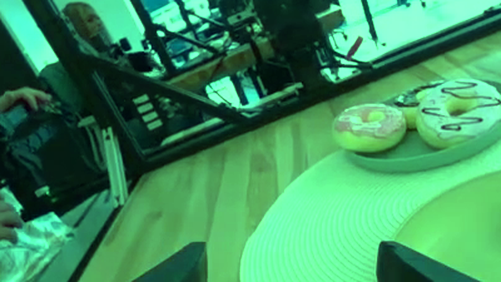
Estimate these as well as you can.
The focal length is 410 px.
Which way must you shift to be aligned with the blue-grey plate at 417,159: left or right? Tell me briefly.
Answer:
That's right.
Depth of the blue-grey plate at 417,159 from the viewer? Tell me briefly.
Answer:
About 397 mm.
